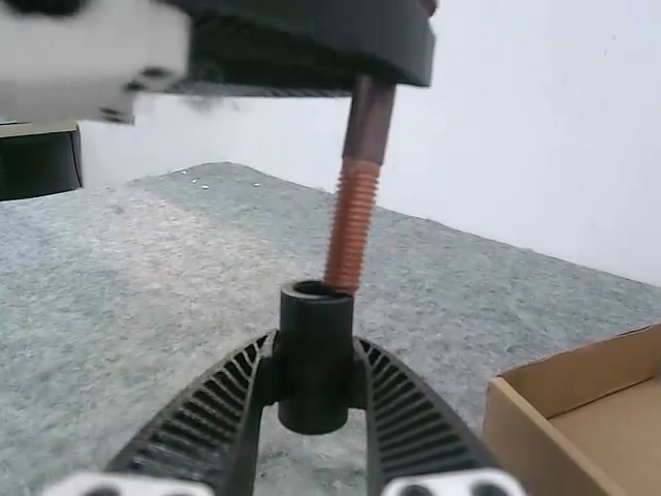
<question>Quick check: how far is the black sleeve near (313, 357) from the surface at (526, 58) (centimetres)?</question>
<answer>roughly 42.2 centimetres</answer>
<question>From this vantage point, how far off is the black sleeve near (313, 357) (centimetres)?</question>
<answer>roughly 11.4 centimetres</answer>
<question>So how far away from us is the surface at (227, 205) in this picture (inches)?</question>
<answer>roughly 23.4 inches</answer>
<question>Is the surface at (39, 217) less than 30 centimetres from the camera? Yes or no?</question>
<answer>no</answer>
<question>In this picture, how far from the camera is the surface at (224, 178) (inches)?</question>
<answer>roughly 28.1 inches</answer>
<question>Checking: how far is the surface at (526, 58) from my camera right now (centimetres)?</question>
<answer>roughly 43.6 centimetres</answer>
